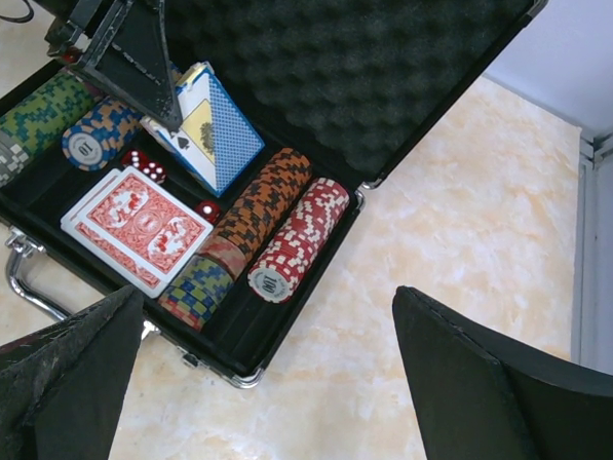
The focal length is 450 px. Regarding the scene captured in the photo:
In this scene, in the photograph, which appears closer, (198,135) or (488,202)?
(198,135)

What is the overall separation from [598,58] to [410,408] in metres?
0.499

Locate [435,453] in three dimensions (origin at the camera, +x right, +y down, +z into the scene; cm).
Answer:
(3.2, 5.6, 11.3)

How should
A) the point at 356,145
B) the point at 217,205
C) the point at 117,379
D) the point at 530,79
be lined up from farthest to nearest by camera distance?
the point at 530,79 → the point at 356,145 → the point at 217,205 → the point at 117,379

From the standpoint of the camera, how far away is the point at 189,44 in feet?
1.347

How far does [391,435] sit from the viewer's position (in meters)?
0.382

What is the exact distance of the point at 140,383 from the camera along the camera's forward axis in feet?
1.089

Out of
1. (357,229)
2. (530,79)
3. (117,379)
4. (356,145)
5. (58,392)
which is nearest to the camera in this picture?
(58,392)

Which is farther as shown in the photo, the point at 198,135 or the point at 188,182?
the point at 188,182

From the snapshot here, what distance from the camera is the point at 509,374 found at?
0.260 feet

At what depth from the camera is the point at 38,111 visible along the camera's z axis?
0.336m

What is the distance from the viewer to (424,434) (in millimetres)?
122

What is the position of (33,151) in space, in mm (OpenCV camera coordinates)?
(-215, -62, 336)

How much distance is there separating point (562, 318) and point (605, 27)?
0.350m

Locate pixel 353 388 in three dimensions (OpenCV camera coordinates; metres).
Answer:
(0.040, 0.138, 0.387)

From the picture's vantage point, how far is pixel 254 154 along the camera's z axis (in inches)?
15.84

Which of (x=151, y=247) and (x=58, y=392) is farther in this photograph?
(x=151, y=247)

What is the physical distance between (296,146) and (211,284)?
155 millimetres

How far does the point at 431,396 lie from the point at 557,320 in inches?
17.56

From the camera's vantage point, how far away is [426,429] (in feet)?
0.391

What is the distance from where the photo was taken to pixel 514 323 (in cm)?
46.9

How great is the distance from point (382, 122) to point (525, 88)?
0.367 meters

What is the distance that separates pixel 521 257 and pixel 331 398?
27.8cm
